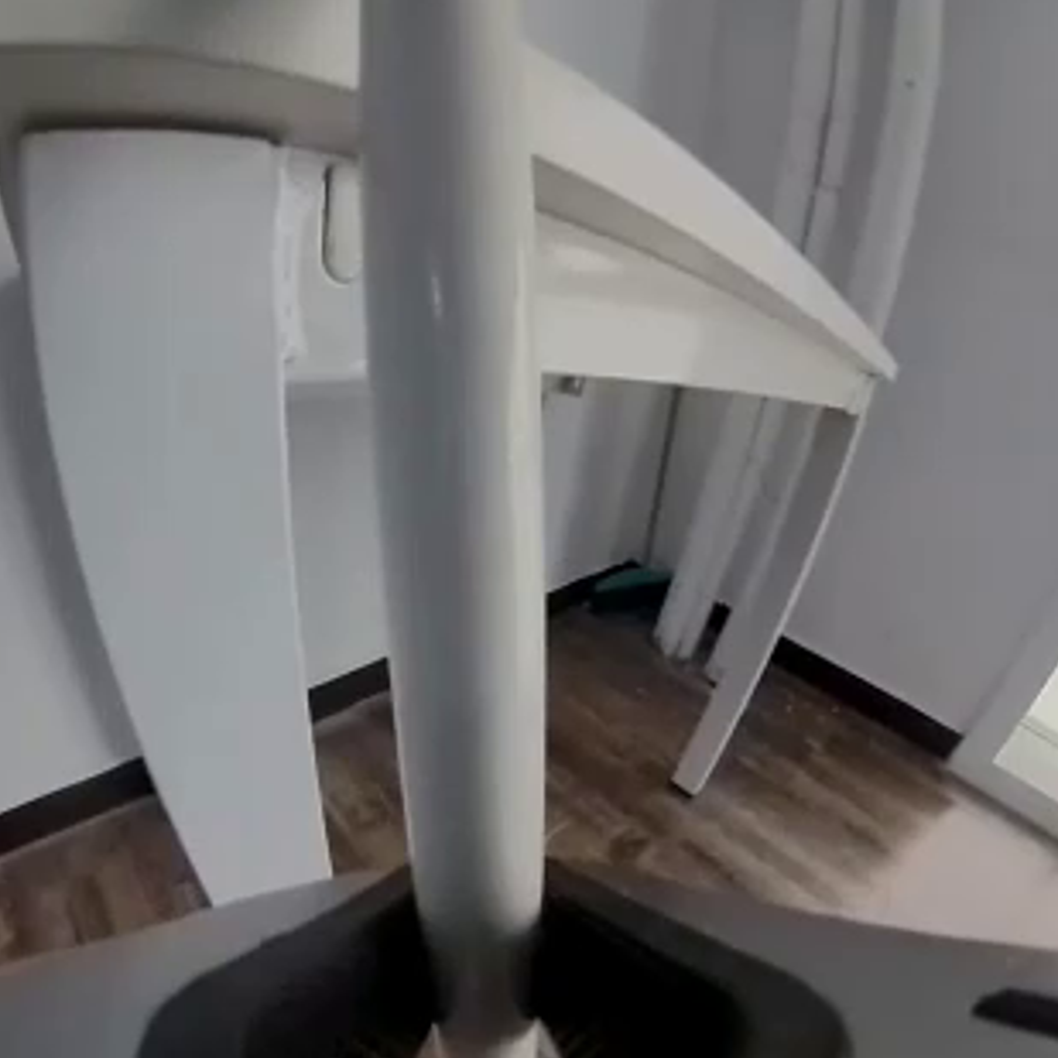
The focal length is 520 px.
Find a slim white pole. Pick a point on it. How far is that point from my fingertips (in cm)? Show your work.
Where the fingertips would meet: at (501, 836), depth ≈ 11.0 cm
Slim white pole: at (446, 183), depth ≈ 4.8 cm
Ahead = object depth - fingertip depth = 4.8 - 11.0 = -6.2 cm
Right of the fingertips ≈ -1.0 cm
Down from the fingertips ≈ -9.9 cm
Total distance = sqrt(ahead^2 + right^2 + down^2) = sqrt((-6.2)^2 + (-1.0)^2 + (-9.9)^2) = 11.7 cm
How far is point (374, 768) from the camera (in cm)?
86.8
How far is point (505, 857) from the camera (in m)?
0.07
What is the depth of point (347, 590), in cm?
87.2
